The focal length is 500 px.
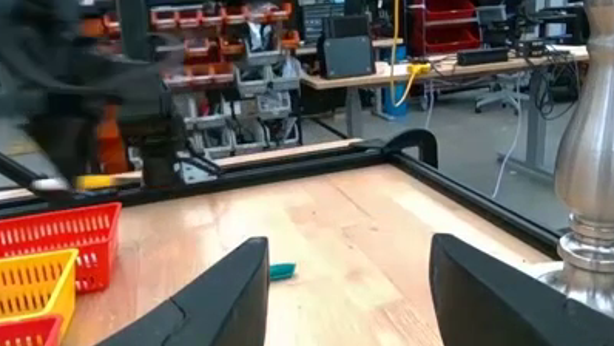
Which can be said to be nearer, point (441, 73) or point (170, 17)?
point (170, 17)

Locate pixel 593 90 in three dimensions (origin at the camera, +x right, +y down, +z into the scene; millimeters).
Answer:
(171, -49, 299)

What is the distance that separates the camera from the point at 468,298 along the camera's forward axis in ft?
0.282

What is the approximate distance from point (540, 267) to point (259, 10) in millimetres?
2030

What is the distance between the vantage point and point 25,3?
40.0cm

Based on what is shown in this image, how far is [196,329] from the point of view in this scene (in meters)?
0.065

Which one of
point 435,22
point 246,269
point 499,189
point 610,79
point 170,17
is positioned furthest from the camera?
point 435,22

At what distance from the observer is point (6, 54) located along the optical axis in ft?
1.307

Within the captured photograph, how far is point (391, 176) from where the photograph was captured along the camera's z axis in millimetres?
731

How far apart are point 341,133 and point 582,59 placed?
5.179 ft

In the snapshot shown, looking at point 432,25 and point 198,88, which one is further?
point 432,25

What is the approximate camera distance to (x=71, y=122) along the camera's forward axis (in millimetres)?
467

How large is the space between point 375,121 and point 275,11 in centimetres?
187.1

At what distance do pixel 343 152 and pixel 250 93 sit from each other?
5.008 ft

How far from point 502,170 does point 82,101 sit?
2863mm

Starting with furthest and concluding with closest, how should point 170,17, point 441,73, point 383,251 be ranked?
point 441,73, point 170,17, point 383,251

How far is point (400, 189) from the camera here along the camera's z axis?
0.680 m

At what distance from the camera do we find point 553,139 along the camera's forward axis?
3145 mm

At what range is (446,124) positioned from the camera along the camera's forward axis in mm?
4317

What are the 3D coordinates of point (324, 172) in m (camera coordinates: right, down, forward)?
(0.027, -0.001, 0.769)

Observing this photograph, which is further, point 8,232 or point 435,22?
point 435,22

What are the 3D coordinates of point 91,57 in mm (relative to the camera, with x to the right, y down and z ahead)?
(-202, -108, 462)

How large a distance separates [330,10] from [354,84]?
229.0cm
